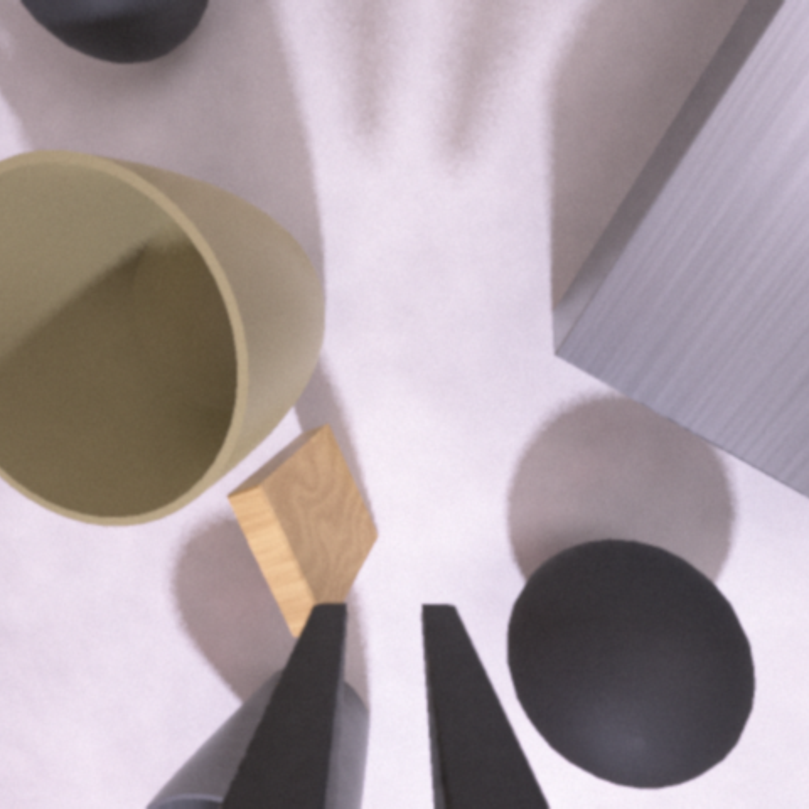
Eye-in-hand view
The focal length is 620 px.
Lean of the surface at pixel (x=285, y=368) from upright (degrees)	2
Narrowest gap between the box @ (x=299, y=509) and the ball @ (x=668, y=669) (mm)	50
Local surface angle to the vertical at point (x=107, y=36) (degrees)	25
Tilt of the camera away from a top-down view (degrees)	20
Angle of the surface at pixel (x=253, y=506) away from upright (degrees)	90
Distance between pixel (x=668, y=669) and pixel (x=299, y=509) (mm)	104
